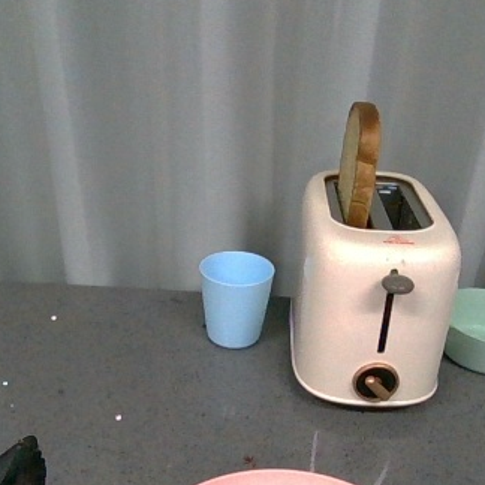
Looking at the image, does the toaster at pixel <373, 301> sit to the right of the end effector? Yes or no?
Yes.
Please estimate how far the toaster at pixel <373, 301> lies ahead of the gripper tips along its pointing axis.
Roughly 35.6 cm ahead of the tips.
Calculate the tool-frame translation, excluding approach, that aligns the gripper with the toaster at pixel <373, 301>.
It's 10.4 cm to the right and 15.1 cm down in the gripper's frame.
